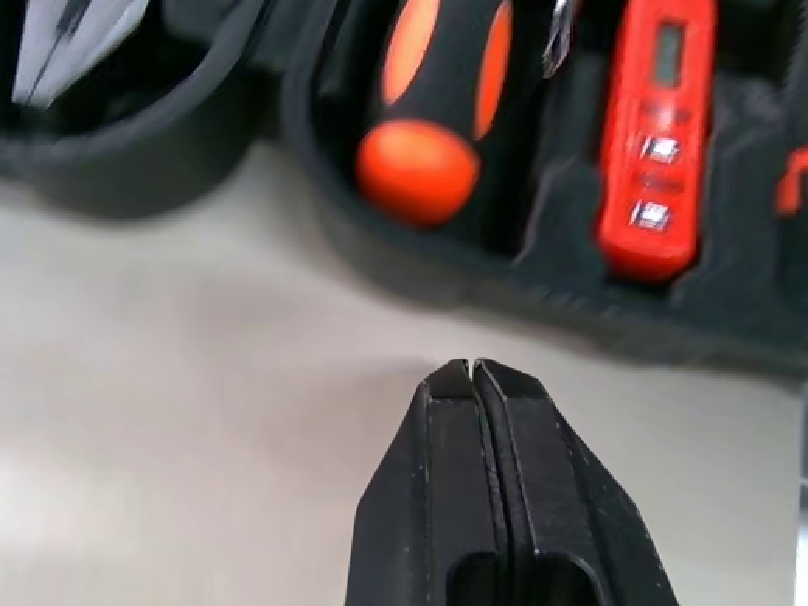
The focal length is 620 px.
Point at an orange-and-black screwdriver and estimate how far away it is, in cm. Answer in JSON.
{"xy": [656, 134], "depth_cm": 11.1}
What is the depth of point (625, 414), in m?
0.117
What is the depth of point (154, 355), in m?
0.111
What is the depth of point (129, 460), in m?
0.106
